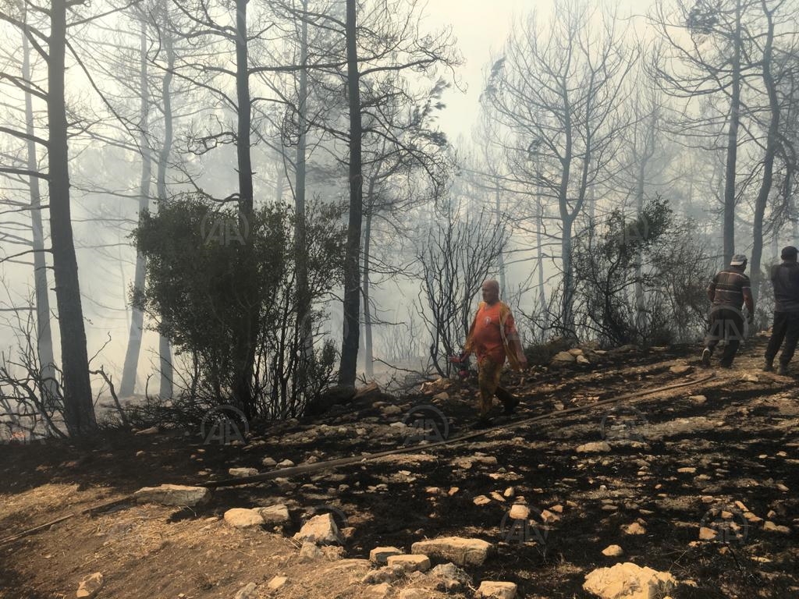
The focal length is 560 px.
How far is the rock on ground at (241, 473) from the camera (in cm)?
503.1
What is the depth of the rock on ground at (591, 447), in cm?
514.8
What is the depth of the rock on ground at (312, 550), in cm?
327.1
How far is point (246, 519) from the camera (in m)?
3.799
